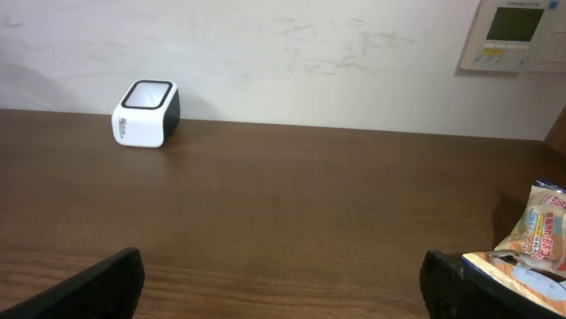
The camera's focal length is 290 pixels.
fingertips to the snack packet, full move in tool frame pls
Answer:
For the jaws to reach the snack packet, they need to travel 23.7 centimeters right, 13.9 centimeters down and 14.0 centimeters forward.
